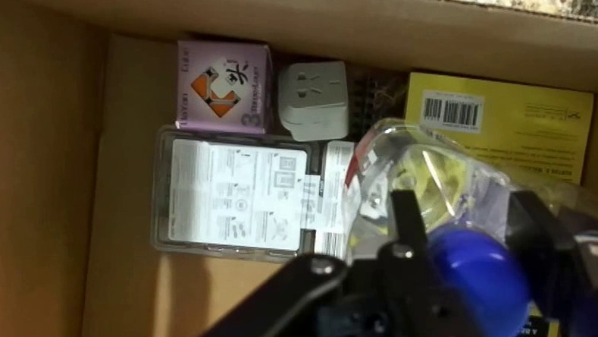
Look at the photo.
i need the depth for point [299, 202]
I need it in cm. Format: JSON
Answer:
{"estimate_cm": 43.8}
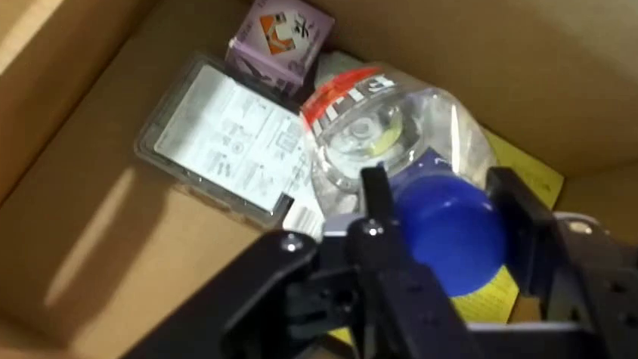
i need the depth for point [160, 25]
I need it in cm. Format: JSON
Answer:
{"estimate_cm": 45.5}
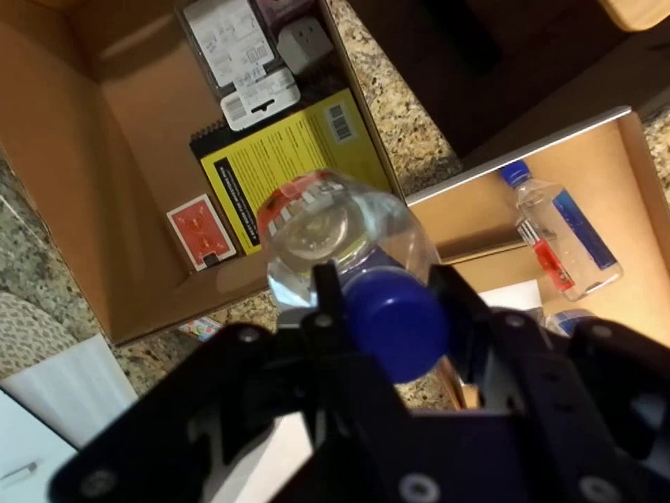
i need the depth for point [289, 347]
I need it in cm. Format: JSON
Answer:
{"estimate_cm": 12.3}
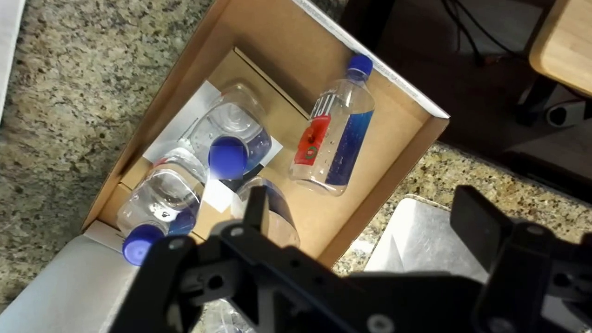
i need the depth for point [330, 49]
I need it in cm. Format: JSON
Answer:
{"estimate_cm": 44.2}
